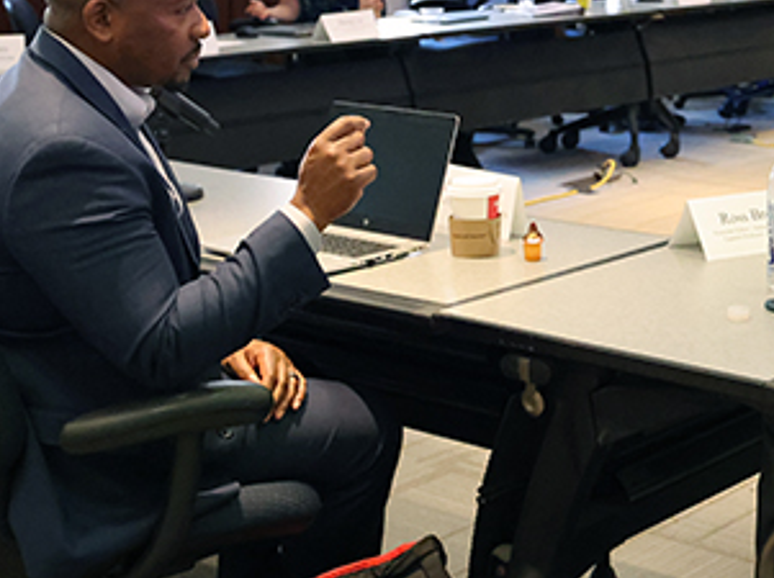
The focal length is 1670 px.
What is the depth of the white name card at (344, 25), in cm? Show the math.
Endpoints: (317, 30), (378, 23)
Actual size ≈ 24.4 cm
Apparent size = sqrt((378 - 317)^2 + (30 - 23)^2) = 61 px
Distance = focal length * actual size / apparent size = 1670 * 24.4 / 61 = 668.0 cm
